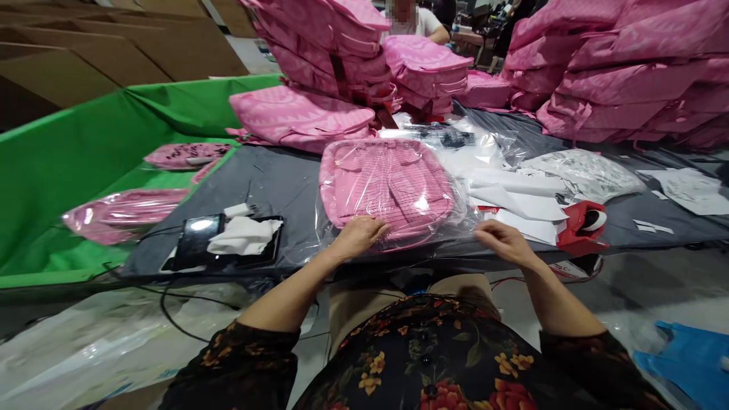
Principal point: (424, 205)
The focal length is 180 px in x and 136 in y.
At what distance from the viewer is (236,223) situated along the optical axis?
0.437 metres

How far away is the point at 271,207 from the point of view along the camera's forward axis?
0.519 metres

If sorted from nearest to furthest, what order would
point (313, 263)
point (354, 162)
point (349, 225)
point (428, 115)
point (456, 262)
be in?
point (313, 263)
point (349, 225)
point (456, 262)
point (354, 162)
point (428, 115)

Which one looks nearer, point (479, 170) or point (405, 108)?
point (479, 170)

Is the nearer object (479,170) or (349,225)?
(349,225)

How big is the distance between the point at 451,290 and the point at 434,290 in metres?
0.048

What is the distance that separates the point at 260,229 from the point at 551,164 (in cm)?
100.1

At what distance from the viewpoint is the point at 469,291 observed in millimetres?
491

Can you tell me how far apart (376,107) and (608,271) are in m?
2.093

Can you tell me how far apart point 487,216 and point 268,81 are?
183.1 centimetres

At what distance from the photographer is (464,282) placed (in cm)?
52.1

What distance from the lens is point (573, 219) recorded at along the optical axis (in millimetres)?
537

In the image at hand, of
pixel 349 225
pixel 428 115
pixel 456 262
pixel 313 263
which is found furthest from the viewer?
pixel 428 115

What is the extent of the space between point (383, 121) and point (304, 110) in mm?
308

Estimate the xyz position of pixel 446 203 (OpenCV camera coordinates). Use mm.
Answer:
(54, -8, 438)

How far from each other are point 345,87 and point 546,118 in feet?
3.374

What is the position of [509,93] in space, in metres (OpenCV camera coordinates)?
(0.513, -0.904, 1.076)

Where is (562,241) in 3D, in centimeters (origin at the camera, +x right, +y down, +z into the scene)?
(41.1, 14.1, 53.1)

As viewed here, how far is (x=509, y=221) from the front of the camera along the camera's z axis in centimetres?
55.1

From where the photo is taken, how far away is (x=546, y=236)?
0.534 metres

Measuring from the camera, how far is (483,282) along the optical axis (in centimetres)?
53.3

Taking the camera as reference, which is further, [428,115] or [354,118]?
[428,115]

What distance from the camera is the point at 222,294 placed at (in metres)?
0.556
